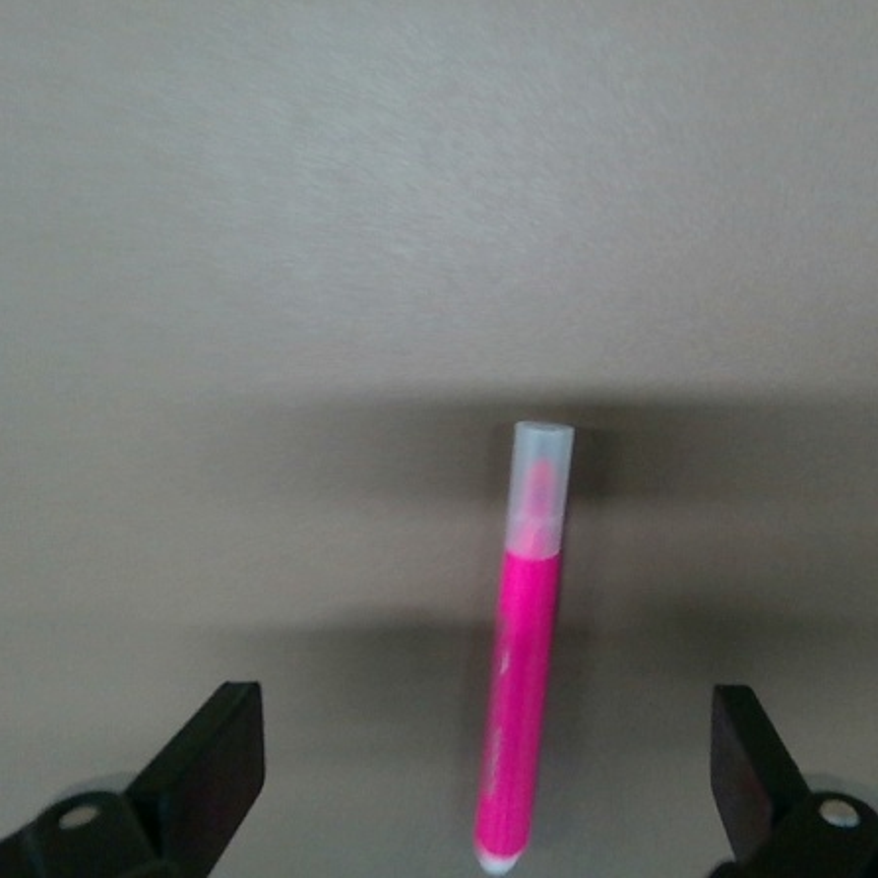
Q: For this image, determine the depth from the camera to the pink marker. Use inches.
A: 8.3
